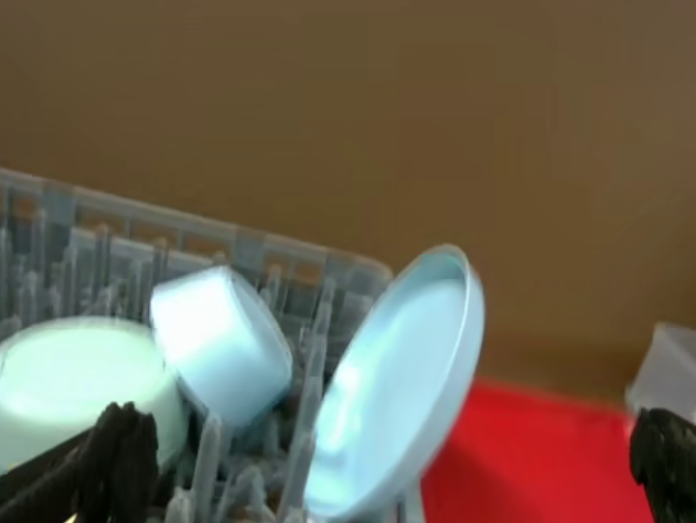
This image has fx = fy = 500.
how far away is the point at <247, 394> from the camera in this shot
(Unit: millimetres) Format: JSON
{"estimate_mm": 329}
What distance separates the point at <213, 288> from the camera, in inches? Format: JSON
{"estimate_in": 13.4}
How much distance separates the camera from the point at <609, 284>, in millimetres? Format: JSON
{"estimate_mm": 696}
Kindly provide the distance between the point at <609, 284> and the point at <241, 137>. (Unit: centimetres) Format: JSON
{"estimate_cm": 55.1}
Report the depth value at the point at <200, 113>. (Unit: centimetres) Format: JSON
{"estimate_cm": 57.3}
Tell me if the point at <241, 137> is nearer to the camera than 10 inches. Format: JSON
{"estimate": false}
